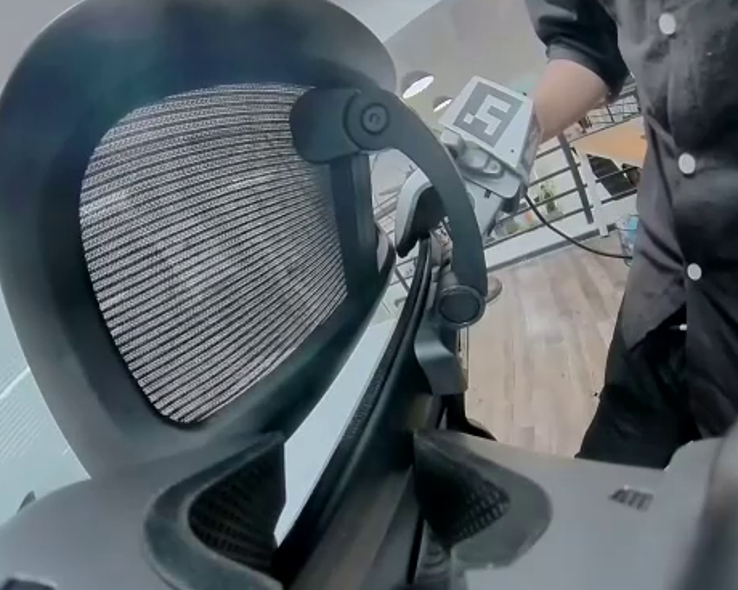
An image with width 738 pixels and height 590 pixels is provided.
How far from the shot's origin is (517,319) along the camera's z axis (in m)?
1.300

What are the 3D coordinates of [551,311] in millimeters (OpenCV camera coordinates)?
(1015, 79, 1181)

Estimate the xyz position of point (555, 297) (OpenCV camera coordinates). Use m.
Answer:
(1.099, -0.002, 1.241)

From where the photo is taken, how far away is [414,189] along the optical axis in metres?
0.270

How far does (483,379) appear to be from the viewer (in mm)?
1112

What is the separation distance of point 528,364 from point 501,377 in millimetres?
144

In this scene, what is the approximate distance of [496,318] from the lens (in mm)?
1423

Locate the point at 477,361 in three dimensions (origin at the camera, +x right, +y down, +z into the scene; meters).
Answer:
(0.594, 0.357, 1.236)

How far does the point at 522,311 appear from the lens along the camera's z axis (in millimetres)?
1327

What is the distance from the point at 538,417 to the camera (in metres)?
0.785

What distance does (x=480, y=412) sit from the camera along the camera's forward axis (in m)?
0.967

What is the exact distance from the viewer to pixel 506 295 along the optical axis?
1538mm

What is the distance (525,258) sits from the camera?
1.749 metres
